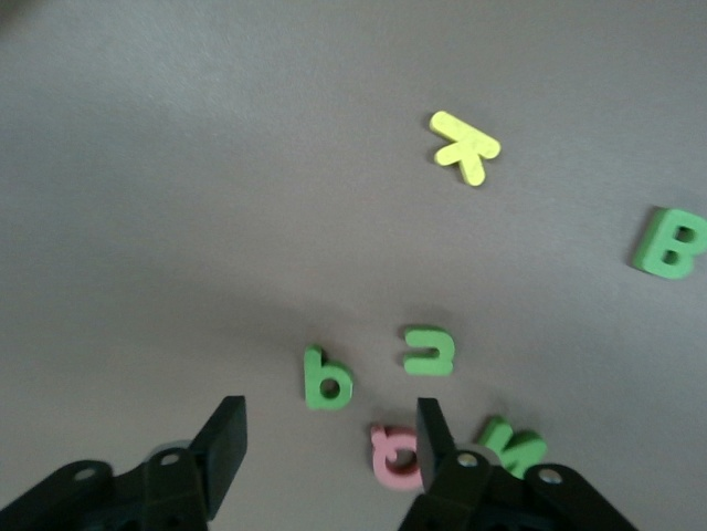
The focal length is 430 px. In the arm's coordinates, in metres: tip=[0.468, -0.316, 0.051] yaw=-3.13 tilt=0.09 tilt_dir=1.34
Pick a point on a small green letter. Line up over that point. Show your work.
Small green letter: pixel (676, 235)
Going straight down, the gripper lands at: (338, 377)
Gap right in the image ~ 0.163 m
Gap up in the image ~ 0.069 m
Image right, in the arm's axes = (cos(yaw), sin(yaw)) = (cos(-3.13), sin(-3.13)) = (-1.000, -0.012)
Image up, in the arm's axes = (-sin(yaw), cos(yaw)) = (0.012, -1.000)
Move = gap right * image right + gap up * image up = 0.163 * (-1.000, -0.012) + 0.069 * (0.012, -1.000) = (-0.162, -0.071) m
Target = tip + move = (0.468, -0.316) + (-0.162, -0.071) = (0.306, -0.387) m
Distance to move = sqrt((-0.162)**2 + (-0.071)**2) = 0.177 m
Lined up before moving (within 0.02 m)? 0.177 >= 0.02, so no
